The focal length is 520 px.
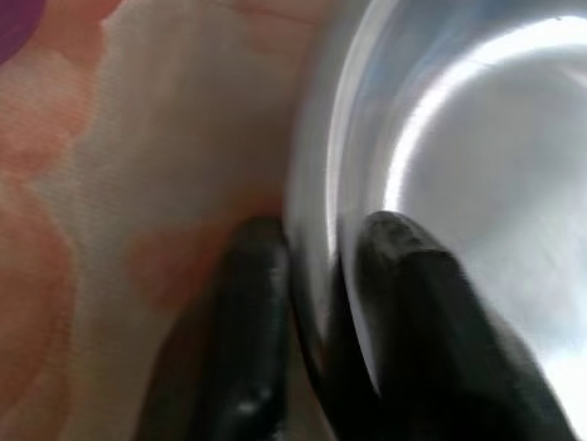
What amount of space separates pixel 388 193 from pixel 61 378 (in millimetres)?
79

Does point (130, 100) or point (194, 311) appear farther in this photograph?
point (130, 100)

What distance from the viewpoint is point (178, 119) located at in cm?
12.2

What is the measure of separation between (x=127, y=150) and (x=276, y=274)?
0.202 ft

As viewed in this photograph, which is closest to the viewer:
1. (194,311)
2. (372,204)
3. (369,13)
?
(194,311)

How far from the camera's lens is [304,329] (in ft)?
0.260

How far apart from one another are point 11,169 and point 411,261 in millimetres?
84

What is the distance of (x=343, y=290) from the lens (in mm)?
83

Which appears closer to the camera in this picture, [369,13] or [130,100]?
[369,13]

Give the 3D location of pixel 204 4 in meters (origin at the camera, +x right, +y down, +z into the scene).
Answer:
(-0.024, -0.059, 0.135)

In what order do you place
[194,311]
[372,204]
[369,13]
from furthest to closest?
[372,204] → [369,13] → [194,311]

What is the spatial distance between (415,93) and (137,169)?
0.070 metres

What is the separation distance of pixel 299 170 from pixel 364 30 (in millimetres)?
30

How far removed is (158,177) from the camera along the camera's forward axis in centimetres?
11.6

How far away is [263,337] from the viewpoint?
63 mm

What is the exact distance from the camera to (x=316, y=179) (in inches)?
3.37

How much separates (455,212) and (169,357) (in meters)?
0.083

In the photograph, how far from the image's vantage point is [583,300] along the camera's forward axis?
0.131 metres

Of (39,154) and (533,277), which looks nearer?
(39,154)

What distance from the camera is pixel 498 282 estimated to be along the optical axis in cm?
12.4

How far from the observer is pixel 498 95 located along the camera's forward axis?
136 mm

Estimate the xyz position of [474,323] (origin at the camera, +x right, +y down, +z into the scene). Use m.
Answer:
(0.023, 0.013, 0.066)

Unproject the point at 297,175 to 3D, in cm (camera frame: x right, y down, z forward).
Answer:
(0.1, -0.8, 9.0)
